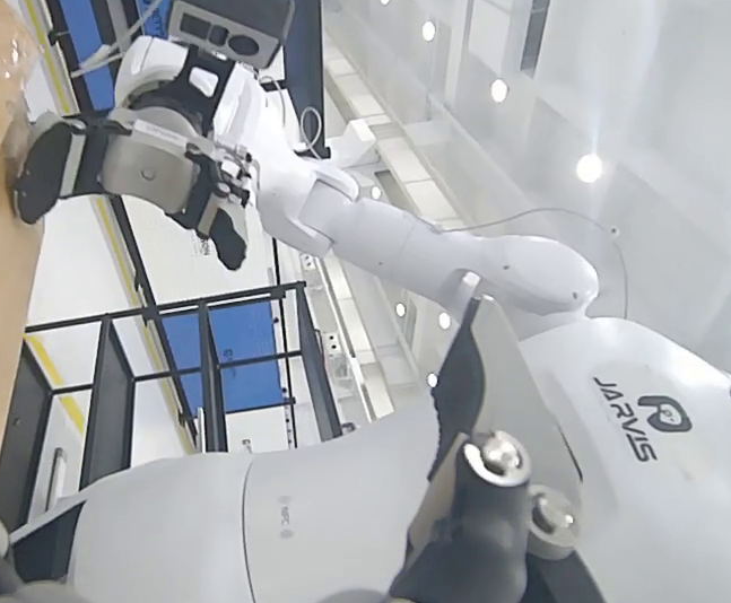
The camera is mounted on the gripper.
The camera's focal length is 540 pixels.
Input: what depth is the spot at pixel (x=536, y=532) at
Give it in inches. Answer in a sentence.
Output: Measured from the camera, the spot at pixel (x=536, y=532) is 3.4in away.
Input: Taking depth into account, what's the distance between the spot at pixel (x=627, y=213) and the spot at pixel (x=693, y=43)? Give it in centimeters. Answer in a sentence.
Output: The vector from the spot at pixel (x=627, y=213) to the spot at pixel (x=693, y=43) has a length of 137.4cm.
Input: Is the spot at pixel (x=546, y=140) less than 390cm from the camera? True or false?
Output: false
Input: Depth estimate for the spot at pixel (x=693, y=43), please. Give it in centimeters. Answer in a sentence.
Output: The z-distance from the camera to the spot at pixel (x=693, y=43) is 467.0cm.
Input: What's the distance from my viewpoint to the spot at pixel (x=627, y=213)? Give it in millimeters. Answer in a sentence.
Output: The spot at pixel (x=627, y=213) lies at roughly 5292mm from the camera.
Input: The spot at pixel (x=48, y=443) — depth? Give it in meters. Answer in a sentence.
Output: From the lens, the spot at pixel (x=48, y=443) is about 1.823m away.
